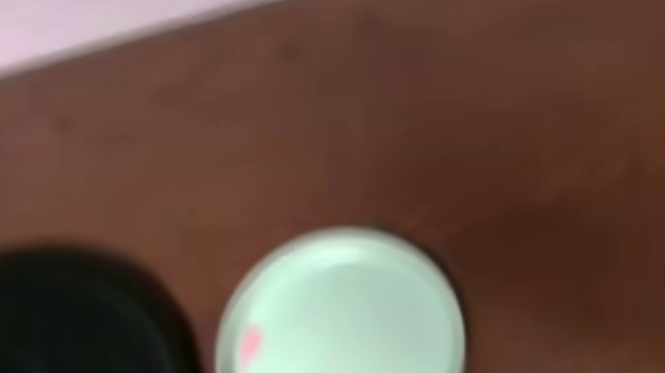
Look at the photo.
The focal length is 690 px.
Input: Compare point (x=565, y=84) with point (x=99, y=26): which one is closer to the camera? Reply in plain English.
Output: Between point (x=565, y=84) and point (x=99, y=26), the one that comes first in depth is point (x=565, y=84).
Input: Compare point (x=237, y=188) with point (x=244, y=11): which one is closer to the camera? Reply in plain English.
Output: Between point (x=237, y=188) and point (x=244, y=11), the one that comes first in depth is point (x=237, y=188).
Input: Distance of point (x=201, y=84) from the lens? Reply in plain English.
Output: The estimated depth of point (x=201, y=84) from the camera is 740 millimeters.
Input: What distance separates point (x=572, y=5) from the camera? Reply in plain English.
Output: The distance between the camera and point (x=572, y=5) comes out to 706 millimeters.
